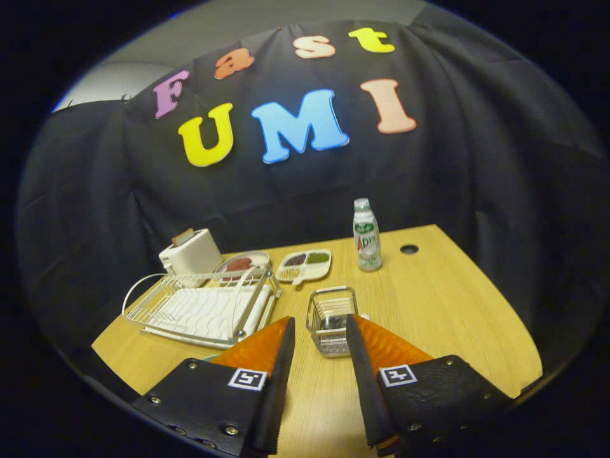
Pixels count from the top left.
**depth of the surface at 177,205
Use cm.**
Approx. 91.8 cm.

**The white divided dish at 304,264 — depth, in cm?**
Approx. 60.4 cm.

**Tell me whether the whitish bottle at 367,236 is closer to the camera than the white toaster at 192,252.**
Yes.

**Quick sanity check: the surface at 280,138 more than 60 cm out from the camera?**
Yes.

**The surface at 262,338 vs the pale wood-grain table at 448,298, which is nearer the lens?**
The surface at 262,338.

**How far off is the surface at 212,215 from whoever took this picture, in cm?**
Approx. 92.1 cm.

